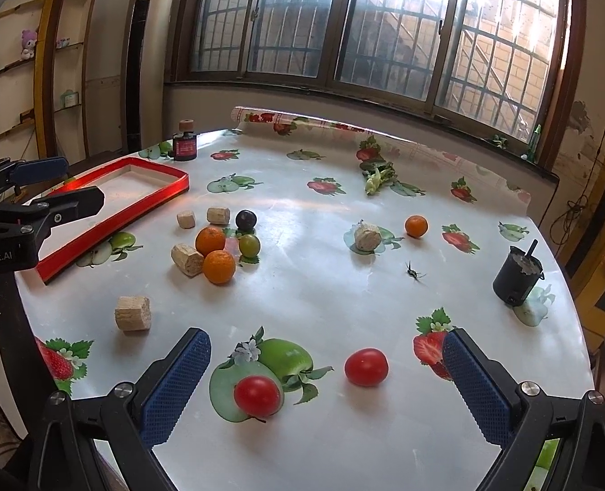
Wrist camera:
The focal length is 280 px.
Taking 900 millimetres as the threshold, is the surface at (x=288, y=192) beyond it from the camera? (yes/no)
no
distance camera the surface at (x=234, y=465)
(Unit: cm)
It's about 14.0 centimetres away.
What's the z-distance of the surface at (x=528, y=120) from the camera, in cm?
Maybe 103.3 centimetres.
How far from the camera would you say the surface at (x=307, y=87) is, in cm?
Approximately 144.3 centimetres.
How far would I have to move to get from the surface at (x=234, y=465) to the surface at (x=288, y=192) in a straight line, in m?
Best guess: 0.416 metres.
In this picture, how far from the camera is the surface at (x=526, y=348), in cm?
About 23.5 centimetres from the camera.
